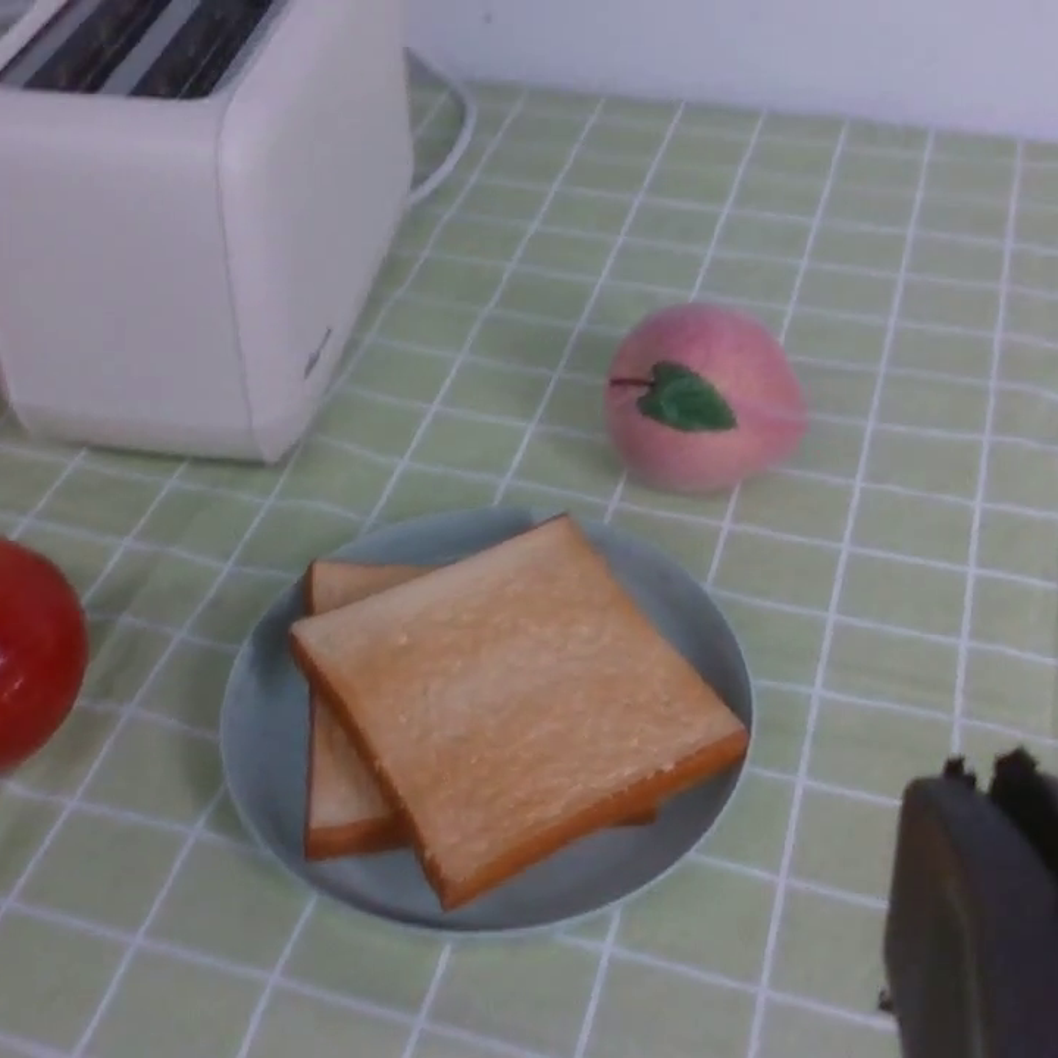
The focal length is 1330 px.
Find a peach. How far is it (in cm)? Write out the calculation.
Position in the image: (703, 401)
Edge pixels: (613, 440), (783, 354)
Size in pixels = √((783 − 613)² + (440 − 354)²) = 191 px
Actual size ≈ 7.6 cm
Distance = focal length × actual size / size in pixels = 1330 × 7.6 / 191 = 52.9 cm
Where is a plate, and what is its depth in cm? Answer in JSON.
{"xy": [617, 861], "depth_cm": 43.8}
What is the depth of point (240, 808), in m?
0.446
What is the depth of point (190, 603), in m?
0.539
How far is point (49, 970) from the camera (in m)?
0.426
